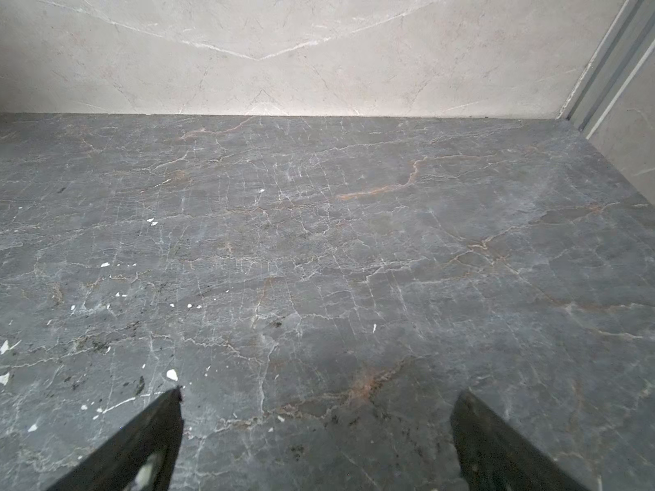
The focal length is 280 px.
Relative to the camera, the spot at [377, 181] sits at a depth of 29.5 cm.
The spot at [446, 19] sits 33.7 cm from the camera.
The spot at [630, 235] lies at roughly 24.4 cm from the camera.
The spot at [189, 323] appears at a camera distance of 19.4 cm.
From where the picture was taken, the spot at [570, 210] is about 26.3 cm away.
